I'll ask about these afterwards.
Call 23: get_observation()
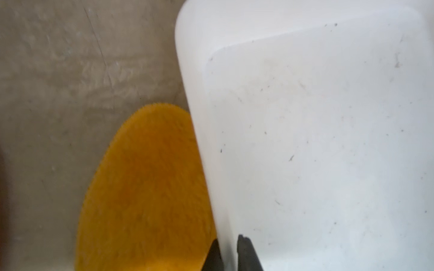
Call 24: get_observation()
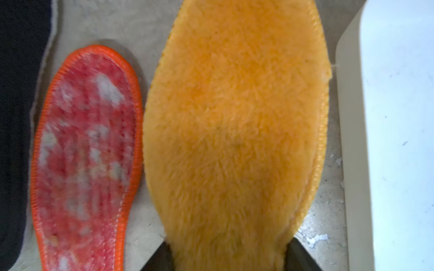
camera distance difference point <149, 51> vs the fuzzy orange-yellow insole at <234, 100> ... 65 mm
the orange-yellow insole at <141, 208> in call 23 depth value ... 123 mm
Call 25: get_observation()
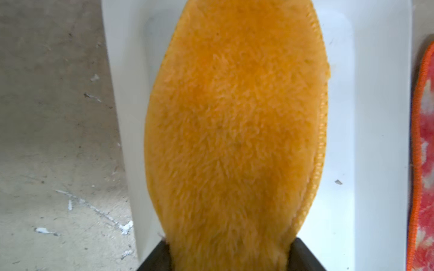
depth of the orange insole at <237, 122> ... 81 mm
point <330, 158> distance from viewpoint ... 166 mm
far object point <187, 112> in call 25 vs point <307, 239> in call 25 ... point <307, 239> in call 25
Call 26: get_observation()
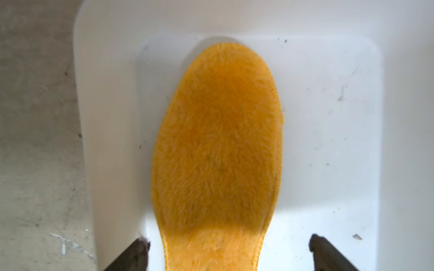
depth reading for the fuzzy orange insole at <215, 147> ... 120 mm
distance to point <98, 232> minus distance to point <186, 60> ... -24 mm
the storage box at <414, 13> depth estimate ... 101 mm
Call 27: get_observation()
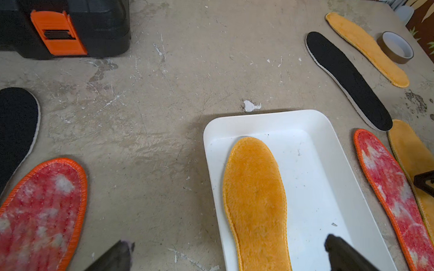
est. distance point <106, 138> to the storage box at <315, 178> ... 282 mm
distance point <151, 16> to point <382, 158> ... 455 mm
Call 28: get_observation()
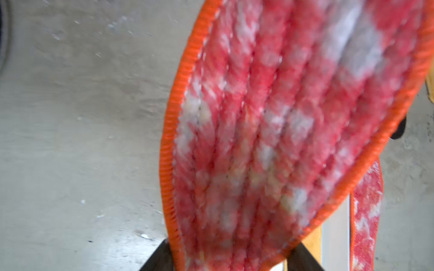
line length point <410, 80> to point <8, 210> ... 288 mm
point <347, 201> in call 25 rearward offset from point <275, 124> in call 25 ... 95 mm
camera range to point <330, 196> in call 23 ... 122 mm
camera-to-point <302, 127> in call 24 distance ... 78 mm
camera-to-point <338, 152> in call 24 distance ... 134 mm
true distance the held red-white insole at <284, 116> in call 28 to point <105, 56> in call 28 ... 211 mm
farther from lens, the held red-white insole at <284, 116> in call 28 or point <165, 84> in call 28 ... point <165, 84> in call 28
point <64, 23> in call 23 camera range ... 130 mm
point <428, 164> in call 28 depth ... 363 mm
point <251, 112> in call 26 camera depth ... 118 mm
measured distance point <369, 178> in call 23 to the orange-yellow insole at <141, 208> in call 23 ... 144 mm
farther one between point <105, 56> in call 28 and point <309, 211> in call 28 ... point <105, 56> in call 28
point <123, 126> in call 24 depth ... 143 mm
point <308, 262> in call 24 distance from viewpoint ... 73 mm
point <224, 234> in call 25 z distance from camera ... 80 mm
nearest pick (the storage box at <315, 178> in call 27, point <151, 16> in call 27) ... the storage box at <315, 178> in call 27
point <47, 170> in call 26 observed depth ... 133 mm
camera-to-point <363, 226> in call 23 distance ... 121 mm
